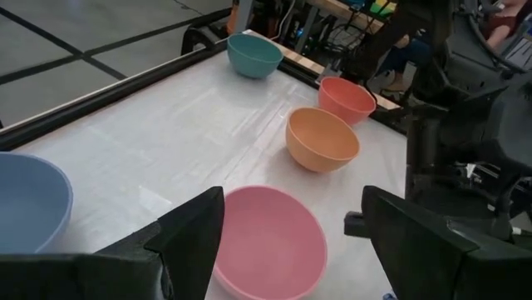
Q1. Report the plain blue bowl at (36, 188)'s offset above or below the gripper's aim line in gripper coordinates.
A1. 3.5 in down

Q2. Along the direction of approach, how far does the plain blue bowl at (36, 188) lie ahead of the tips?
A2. 6.9 in

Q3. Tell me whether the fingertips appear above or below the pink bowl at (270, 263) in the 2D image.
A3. above

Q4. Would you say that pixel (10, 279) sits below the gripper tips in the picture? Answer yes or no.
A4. yes

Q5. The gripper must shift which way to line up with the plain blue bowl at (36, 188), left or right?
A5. left

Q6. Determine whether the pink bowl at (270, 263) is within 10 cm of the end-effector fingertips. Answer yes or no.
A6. no

